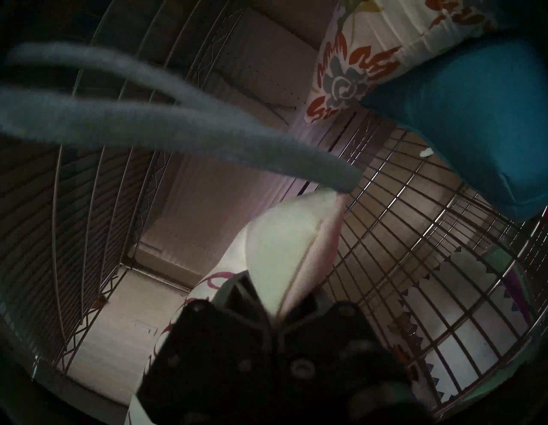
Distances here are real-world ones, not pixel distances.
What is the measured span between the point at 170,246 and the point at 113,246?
0.29m

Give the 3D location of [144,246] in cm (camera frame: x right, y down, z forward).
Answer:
(-43.8, 13.5, 68.6)

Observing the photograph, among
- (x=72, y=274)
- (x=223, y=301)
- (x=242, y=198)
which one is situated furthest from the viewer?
(x=242, y=198)

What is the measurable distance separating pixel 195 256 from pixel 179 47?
2.071 ft

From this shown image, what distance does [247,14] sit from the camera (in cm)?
44.0

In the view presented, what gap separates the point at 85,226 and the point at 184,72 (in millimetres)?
295

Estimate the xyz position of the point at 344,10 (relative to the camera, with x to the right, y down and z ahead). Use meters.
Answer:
(0.069, -0.184, 0.162)

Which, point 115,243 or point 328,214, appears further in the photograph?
point 115,243

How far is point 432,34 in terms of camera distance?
0.11 m

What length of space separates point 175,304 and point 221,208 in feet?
1.38

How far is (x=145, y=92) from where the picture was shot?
0.846 ft

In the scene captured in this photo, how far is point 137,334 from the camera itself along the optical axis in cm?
81.5

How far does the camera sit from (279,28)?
18.11 inches

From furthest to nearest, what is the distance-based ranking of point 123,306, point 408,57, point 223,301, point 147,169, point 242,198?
point 123,306
point 242,198
point 147,169
point 408,57
point 223,301

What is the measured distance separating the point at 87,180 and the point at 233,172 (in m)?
0.41

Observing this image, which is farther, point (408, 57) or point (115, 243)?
point (115, 243)

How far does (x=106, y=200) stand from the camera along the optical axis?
0.30m

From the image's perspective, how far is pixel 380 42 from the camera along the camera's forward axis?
5.71 inches

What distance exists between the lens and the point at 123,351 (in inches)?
36.39

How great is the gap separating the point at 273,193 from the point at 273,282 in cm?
56.9

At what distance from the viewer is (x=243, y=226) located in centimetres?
69.1

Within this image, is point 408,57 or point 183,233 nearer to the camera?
point 408,57

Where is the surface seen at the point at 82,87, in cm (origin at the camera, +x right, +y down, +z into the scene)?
(-16.3, -10.3, 14.3)
